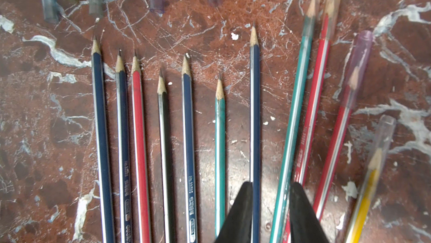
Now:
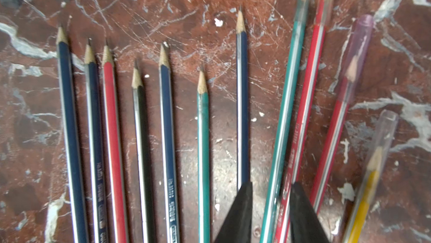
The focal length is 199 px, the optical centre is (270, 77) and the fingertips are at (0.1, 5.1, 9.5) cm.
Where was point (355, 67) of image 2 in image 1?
[357, 76]
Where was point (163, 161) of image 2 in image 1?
[184, 160]
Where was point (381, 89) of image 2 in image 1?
[380, 96]
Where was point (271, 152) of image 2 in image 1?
[281, 152]
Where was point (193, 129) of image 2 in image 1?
[211, 131]
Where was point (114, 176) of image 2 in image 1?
[139, 173]
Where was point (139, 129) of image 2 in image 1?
[163, 131]
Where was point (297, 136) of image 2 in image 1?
[305, 138]
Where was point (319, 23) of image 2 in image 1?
[324, 37]
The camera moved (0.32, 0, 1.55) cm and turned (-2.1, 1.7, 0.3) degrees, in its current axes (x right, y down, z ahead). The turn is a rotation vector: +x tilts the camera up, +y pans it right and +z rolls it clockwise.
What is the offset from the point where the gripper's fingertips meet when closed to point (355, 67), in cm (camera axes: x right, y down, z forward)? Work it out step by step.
Match in image 1: (357, 76)
Lens distortion: small
Without the rotation = (357, 76) rotated by (2.1, -1.7, -0.3) degrees = (350, 68)
Disparity in x = 350 - 355 = -5 px, too small to triangulate
Depth: about 11.2 cm
Right of the camera = (x - centre x) * depth / focal length = (355 - 270) * 11.2 / 199 = 4.8 cm
Down from the camera = (y - centre y) * depth / focal length = (67 - 77) * 11.2 / 199 = -0.6 cm
Offset = (right, down, depth) - fingertips = (4.8, -0.6, 11.2) - (0.1, 5.1, 9.5) = (4.7, -5.7, 1.7) cm
Between the fingers? no
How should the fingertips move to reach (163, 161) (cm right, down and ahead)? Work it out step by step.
Match in image 1: (184, 160)
Lens distortion: small
Without the rotation = (184, 160) rotated by (2.1, -1.7, -0.3) degrees = (179, 153)
Disparity in x = 179 - 163 = 16 px
Pixels from centre = 179 - 270 = -91 px
Depth = (focal length * move right - pixels from centre * move ahead) / disparity = (199 * 0.32 - (-91) * 1.55) / 16 = (63.68 - (-141.05)) / 16 = 204.73 / 16 = 12.8 cm
Right of the camera: about -6.9 cm
Down from the camera: about 5.0 cm
Offset = (right, down, depth) - fingertips = (-6.9, 5.0, 12.8) - (0.1, 5.1, 9.5) = (-7.0, -0.1, 3.3) cm
Between the fingers? no
